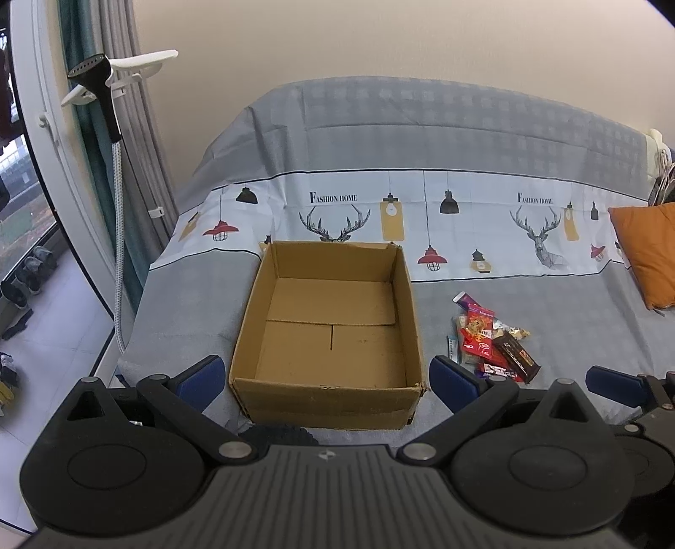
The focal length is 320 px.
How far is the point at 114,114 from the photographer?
57.6cm

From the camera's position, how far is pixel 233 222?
67.4cm

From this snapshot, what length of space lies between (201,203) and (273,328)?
443mm

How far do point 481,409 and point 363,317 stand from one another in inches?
22.20

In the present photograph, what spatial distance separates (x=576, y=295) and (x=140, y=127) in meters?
1.44

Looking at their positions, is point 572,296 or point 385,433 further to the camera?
point 572,296

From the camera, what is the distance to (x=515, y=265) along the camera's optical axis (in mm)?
756

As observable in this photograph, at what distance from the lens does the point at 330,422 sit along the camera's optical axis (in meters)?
0.47

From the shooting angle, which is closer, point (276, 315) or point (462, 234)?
point (276, 315)

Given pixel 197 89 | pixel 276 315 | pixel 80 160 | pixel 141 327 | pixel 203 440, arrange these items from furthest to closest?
pixel 197 89, pixel 80 160, pixel 276 315, pixel 141 327, pixel 203 440

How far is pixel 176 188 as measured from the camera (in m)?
1.07

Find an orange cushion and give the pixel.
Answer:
[646,254]

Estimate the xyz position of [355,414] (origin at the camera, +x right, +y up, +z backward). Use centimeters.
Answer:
(4.1, -20.3, -45.4)

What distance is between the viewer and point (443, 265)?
774mm

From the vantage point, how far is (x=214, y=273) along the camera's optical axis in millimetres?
552

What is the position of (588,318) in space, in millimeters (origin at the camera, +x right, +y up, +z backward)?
(669, -92, -597)

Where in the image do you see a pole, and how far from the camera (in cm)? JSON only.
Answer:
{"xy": [114, 139], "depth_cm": 61.9}

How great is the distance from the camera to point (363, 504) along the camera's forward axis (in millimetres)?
44

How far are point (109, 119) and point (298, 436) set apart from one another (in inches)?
33.50
